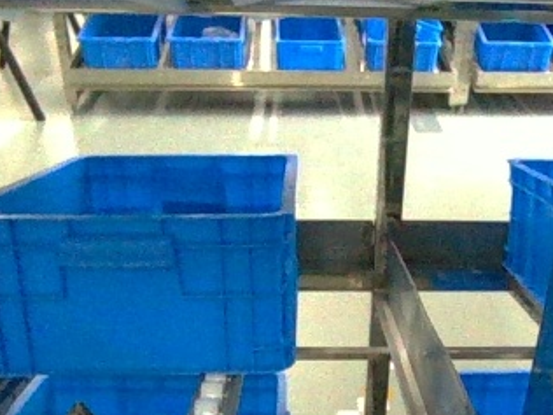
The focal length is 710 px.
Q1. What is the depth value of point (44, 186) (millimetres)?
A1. The depth is 935 millimeters.

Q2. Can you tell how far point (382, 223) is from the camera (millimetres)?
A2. Approximately 1062 millimeters.

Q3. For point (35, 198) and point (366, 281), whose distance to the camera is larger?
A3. Point (366, 281) is further away.

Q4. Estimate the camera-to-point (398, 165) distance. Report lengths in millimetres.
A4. About 1016 millimeters from the camera.

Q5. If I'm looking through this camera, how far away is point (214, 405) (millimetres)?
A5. 655 millimeters or so.

